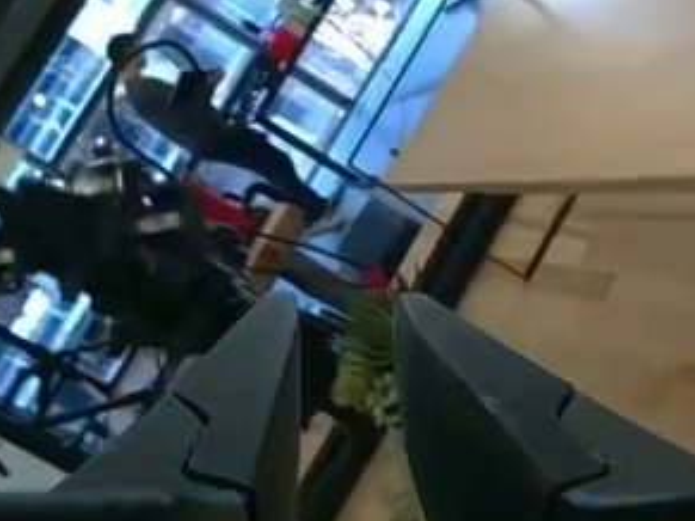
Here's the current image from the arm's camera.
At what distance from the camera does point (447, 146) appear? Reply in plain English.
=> From where the picture was taken, point (447, 146) is about 0.532 m away.
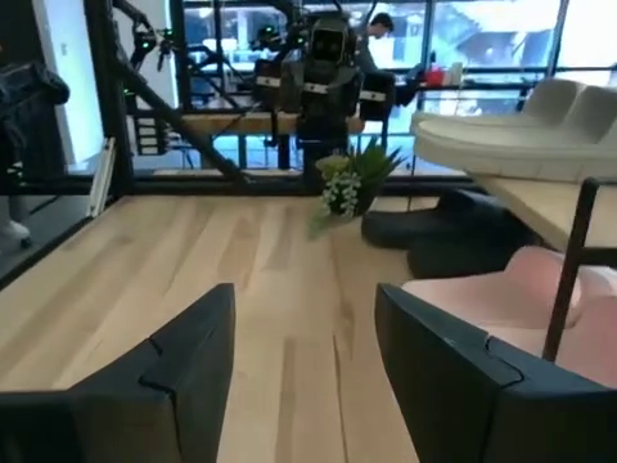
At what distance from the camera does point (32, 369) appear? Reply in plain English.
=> From where the picture was taken, point (32, 369) is about 0.328 m away.
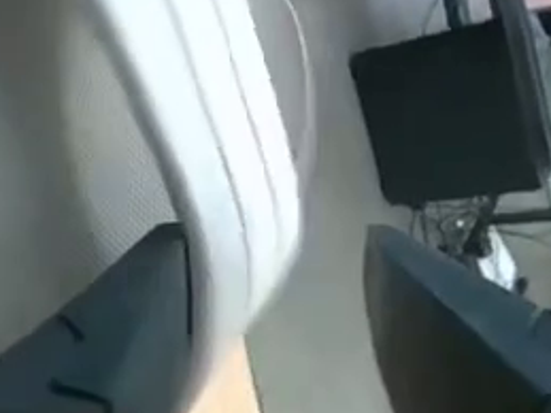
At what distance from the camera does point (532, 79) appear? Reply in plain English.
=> From where the picture was taken, point (532, 79) is about 2.366 m away.
